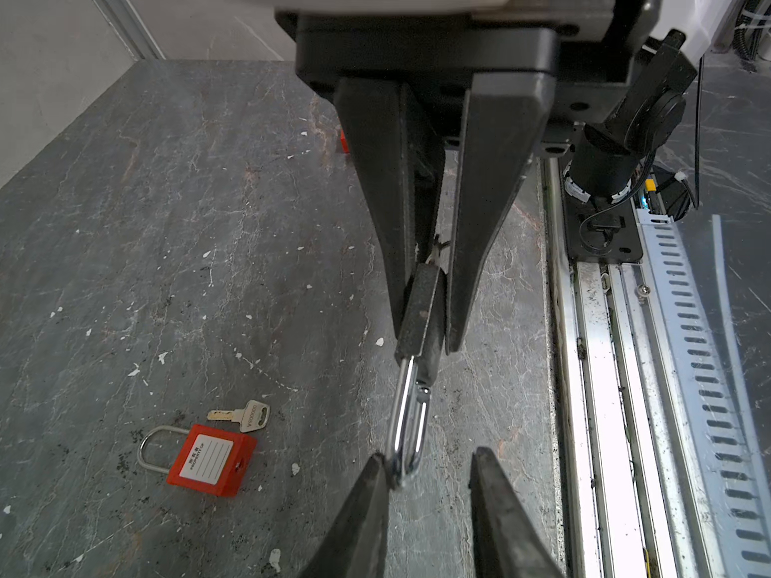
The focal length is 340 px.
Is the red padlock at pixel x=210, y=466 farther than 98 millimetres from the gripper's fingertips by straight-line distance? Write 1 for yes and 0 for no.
1

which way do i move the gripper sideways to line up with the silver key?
Left

